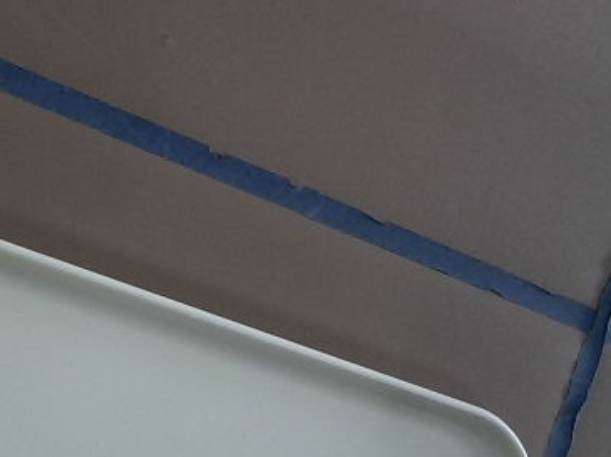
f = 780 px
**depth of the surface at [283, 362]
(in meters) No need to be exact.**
about 0.27 m

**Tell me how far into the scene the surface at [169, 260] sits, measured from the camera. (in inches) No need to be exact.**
about 10 in

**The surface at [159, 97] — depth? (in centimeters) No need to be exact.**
about 26 cm

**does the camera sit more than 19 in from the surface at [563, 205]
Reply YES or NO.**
NO

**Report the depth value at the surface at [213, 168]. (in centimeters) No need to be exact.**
about 27 cm

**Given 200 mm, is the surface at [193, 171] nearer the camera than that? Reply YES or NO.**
NO

